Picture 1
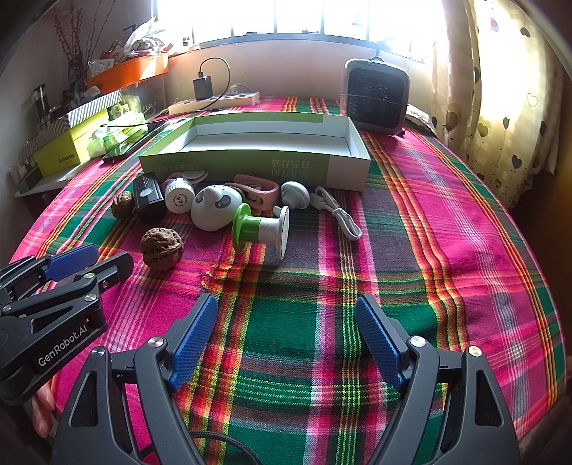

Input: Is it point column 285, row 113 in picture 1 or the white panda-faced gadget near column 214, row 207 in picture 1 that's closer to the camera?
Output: white panda-faced gadget near column 214, row 207 in picture 1
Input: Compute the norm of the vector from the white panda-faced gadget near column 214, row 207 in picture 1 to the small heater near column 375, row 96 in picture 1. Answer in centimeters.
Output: 32
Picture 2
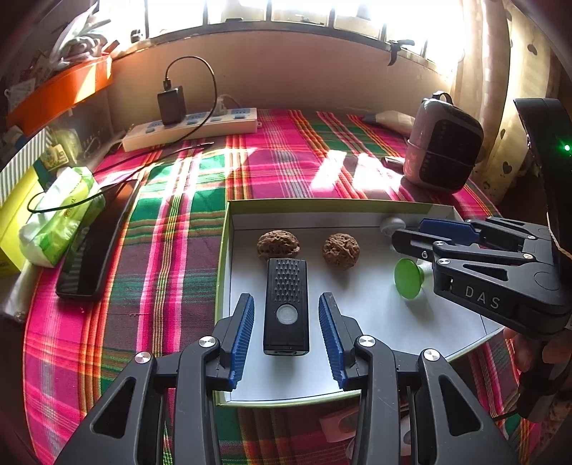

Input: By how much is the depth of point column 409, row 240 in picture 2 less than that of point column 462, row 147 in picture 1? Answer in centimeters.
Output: 22
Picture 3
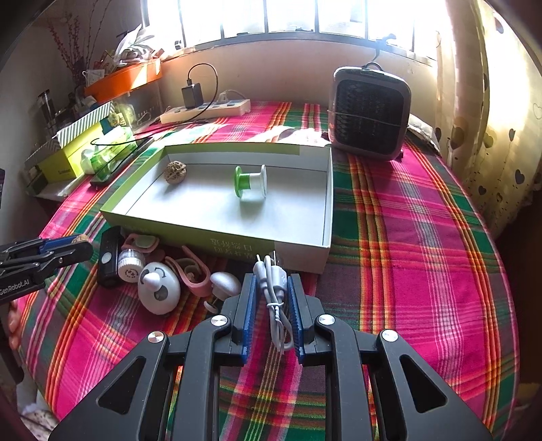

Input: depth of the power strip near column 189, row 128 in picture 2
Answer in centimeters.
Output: 31
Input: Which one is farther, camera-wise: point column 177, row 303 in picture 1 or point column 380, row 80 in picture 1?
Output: point column 380, row 80 in picture 1
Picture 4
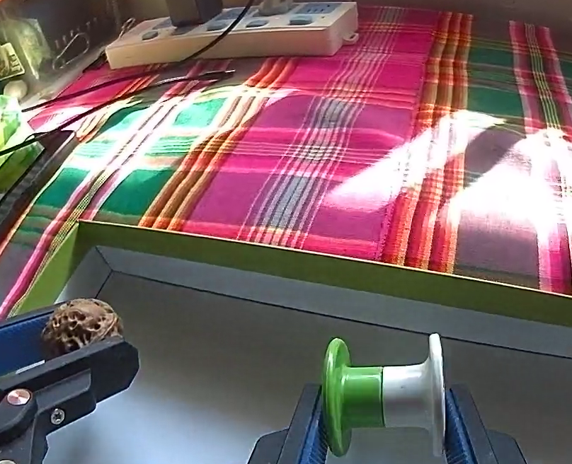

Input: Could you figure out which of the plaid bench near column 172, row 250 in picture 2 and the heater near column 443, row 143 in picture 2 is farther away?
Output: heater
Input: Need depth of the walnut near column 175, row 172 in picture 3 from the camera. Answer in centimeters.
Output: 24
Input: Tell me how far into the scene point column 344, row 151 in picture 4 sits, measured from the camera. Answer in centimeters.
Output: 23
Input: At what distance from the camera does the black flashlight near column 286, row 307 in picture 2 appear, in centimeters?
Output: 13
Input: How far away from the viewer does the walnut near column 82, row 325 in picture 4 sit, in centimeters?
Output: 13
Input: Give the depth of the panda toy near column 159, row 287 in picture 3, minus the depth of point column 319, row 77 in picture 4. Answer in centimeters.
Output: -17
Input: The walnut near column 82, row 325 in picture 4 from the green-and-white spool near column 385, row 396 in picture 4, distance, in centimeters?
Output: 10
